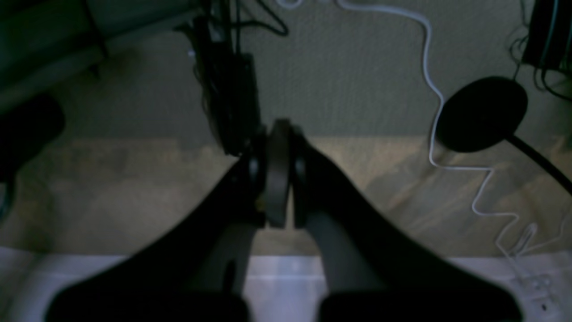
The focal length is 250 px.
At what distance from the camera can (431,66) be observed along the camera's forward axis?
15.56 inches

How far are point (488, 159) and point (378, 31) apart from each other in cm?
37.3

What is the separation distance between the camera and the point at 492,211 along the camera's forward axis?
0.60 meters

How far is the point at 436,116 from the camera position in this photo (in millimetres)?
446

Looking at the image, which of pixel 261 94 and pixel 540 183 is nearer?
pixel 261 94

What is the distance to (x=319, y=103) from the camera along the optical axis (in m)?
0.42

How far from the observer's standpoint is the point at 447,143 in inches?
18.94

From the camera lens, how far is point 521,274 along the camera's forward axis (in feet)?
2.19

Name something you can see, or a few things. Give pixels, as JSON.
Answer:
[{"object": "white cable", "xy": [441, 102]}]

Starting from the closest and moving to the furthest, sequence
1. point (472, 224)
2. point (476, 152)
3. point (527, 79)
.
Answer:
point (527, 79), point (476, 152), point (472, 224)

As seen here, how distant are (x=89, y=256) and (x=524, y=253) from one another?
4.078ft

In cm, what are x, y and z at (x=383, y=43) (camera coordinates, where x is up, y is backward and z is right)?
(18.1, -37.3, 14.8)

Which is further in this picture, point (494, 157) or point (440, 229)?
point (440, 229)

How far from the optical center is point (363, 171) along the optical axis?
0.52m

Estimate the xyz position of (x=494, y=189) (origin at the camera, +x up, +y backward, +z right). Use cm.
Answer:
(-6.5, -56.0, 48.0)

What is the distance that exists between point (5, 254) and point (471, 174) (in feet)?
3.83

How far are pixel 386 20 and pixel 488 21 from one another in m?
0.15

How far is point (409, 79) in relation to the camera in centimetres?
40.6
